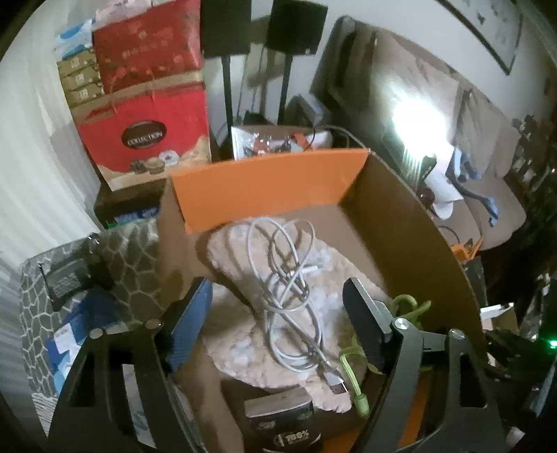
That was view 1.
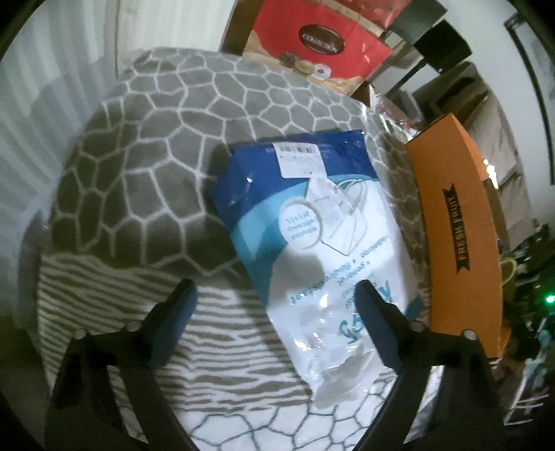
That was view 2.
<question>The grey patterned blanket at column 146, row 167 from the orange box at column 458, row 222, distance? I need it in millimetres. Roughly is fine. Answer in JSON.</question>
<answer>{"value_mm": 288}</answer>
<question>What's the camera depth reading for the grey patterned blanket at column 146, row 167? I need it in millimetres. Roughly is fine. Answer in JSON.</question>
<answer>{"value_mm": 122}</answer>
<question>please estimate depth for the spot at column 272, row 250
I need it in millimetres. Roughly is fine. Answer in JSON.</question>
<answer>{"value_mm": 120}</answer>
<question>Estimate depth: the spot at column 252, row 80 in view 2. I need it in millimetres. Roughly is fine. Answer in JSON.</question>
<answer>{"value_mm": 180}</answer>
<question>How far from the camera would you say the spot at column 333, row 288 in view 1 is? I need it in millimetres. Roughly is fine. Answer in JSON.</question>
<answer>{"value_mm": 190}</answer>
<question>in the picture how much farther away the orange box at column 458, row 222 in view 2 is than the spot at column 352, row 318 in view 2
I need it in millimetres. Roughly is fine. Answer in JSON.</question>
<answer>{"value_mm": 33}</answer>
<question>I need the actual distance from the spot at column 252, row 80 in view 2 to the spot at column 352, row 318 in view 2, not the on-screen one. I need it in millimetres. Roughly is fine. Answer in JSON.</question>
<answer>{"value_mm": 229}</answer>
